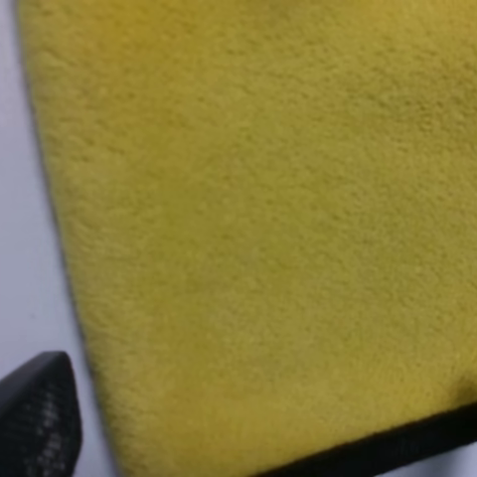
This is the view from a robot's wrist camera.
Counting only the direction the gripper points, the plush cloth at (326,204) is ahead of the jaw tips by 2.0 centimeters.
